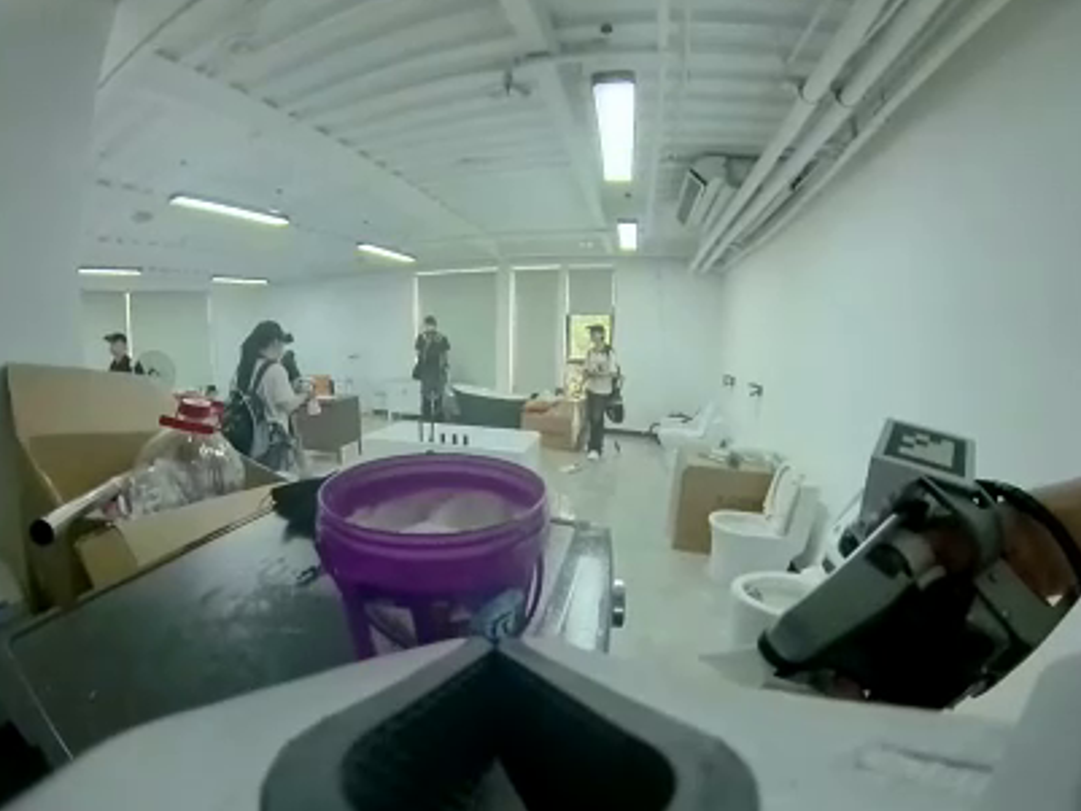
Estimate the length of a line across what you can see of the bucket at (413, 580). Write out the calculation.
Physical size ~ 14.0 cm
Edge pixels: (325, 565), (546, 533)
Size in the image = sqrt((546 - 325)**2 + (565 - 533)**2) = 223 px
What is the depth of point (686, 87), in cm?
166.3
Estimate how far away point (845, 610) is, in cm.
14.4
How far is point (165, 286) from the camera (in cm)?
414.3
